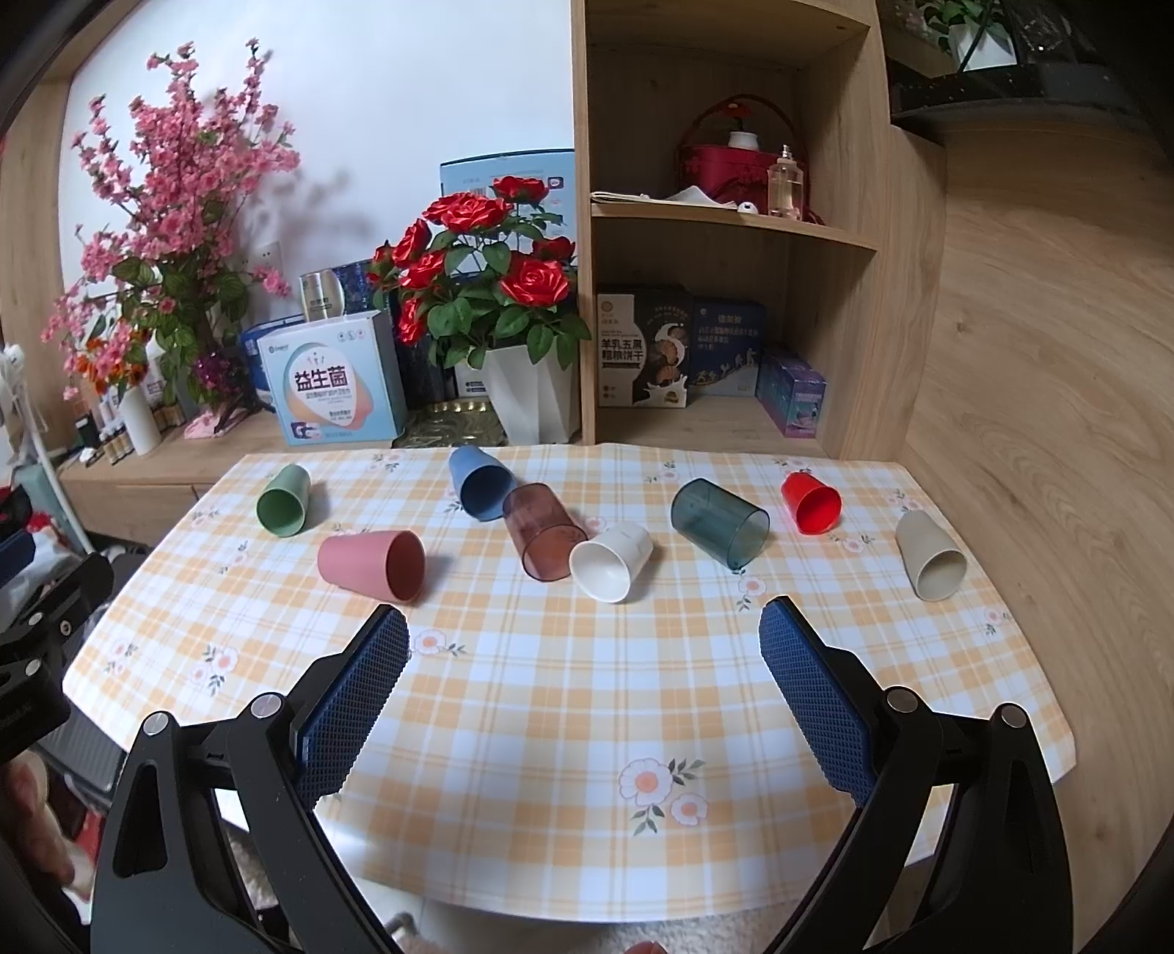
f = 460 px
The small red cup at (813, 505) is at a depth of 0.515 metres.
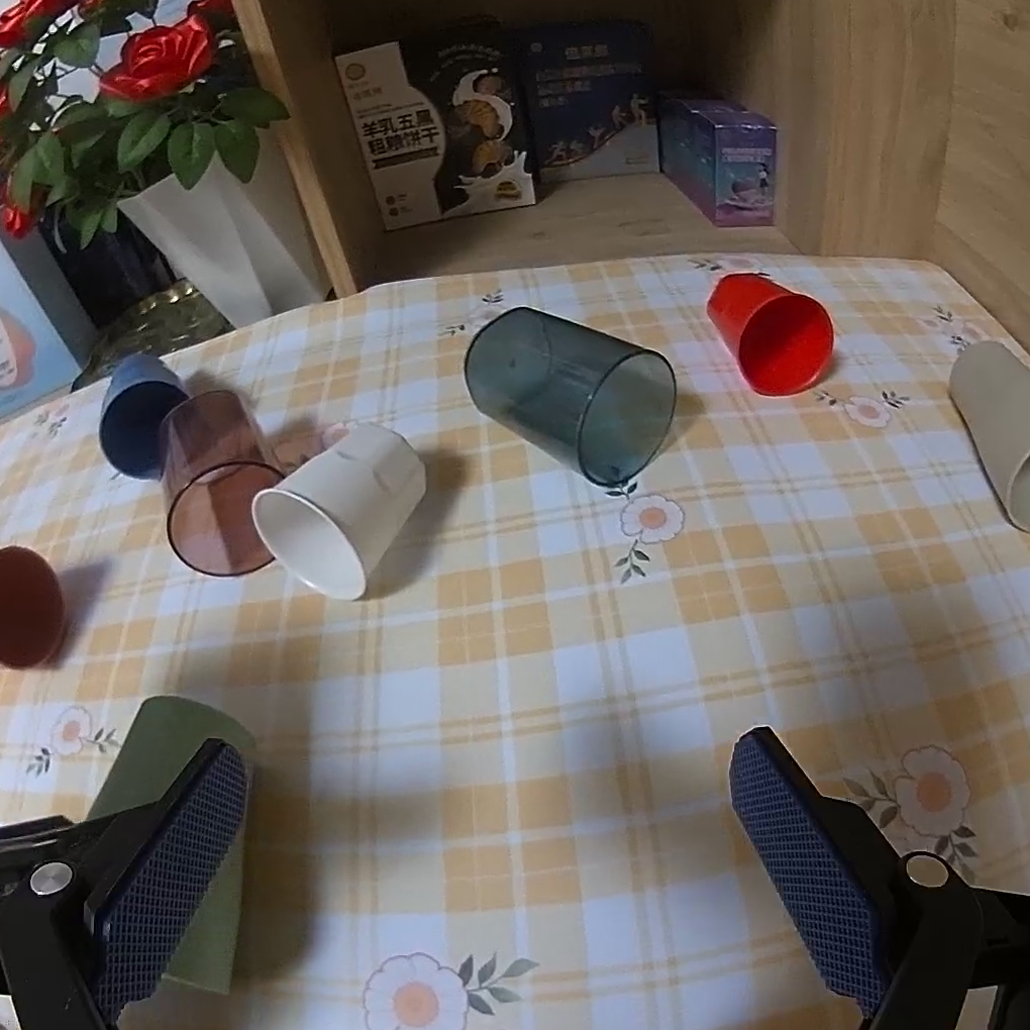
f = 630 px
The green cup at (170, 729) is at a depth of 0.216 metres.
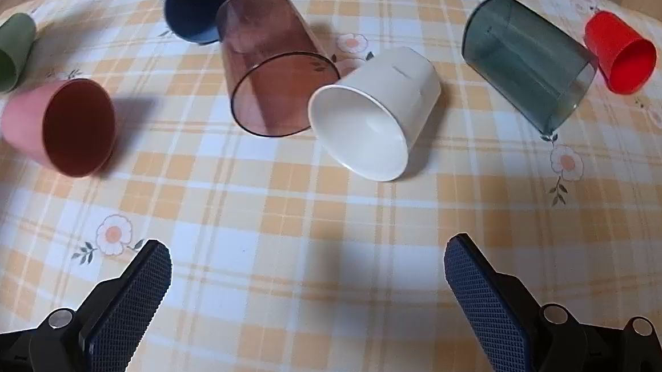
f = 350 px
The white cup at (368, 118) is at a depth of 0.224 metres.
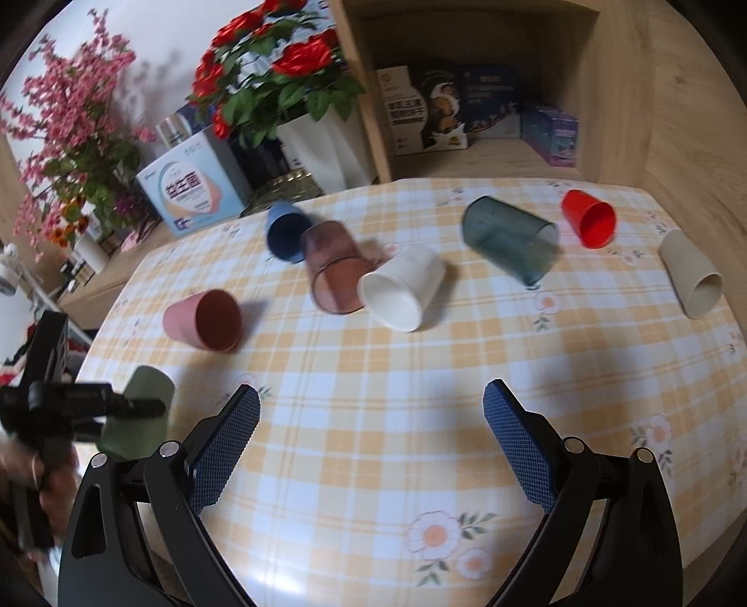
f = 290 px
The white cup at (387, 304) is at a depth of 0.286 metres.
